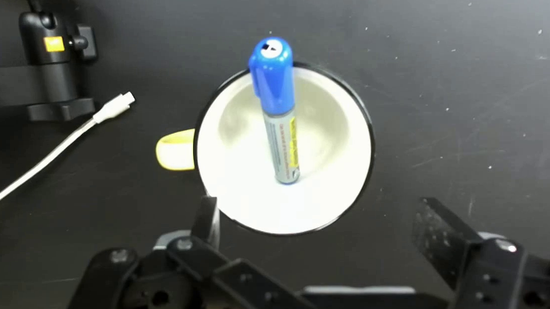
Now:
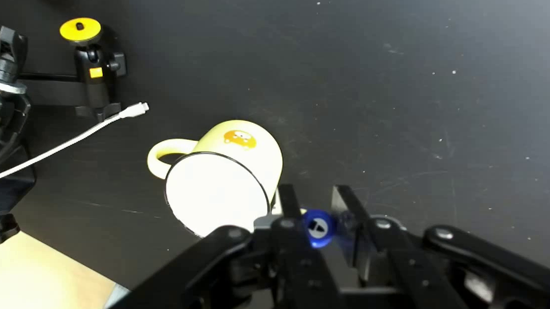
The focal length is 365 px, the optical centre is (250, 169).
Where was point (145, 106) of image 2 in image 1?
[129, 97]
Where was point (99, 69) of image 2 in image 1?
[59, 39]
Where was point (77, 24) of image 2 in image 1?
out of view
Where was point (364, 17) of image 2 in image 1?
out of view
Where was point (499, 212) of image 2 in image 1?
out of view
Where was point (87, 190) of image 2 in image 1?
[57, 258]
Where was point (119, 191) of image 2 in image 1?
[104, 245]
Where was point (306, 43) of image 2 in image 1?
out of view
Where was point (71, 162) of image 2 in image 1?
[28, 219]
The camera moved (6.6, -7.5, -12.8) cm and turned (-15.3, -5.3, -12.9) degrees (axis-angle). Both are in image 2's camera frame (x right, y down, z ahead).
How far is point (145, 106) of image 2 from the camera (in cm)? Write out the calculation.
Match in image 1: (129, 97)
Lens distortion: small
Without the rotation = (129, 97) rotated by (15.3, 5.3, 12.9) degrees = (187, -33)
Parallax in y = -33 − 106 = -139 px
Pixels from centre = -33 − 169 = -202 px
Depth = (focal length × move down − pixels from centre × move ahead) ÷ parallax = (365 × (-7.5) − (-202) × (-12.8)) ÷ (-139) = (-2737.5 − 2585.6) ÷ (-139) = -5323.1 ÷ (-139) = 38.3 cm
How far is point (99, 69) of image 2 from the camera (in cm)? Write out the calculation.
Match in image 1: (59, 39)
Lens distortion: small
Without the rotation = (59, 39) rotated by (15.3, 5.3, 12.9) degrees = (122, -119)
Parallax in y = -119 − 69 = -188 px
Pixels from centre = -119 − 169 = -288 px
Depth = (focal length × move down − pixels from centre × move ahead) ÷ parallax = (365 × (-7.5) − (-288) × (-12.8)) ÷ (-188) = (-2737.5 − 3686.4) ÷ (-188) = -6423.9 ÷ (-188) = 34.2 cm
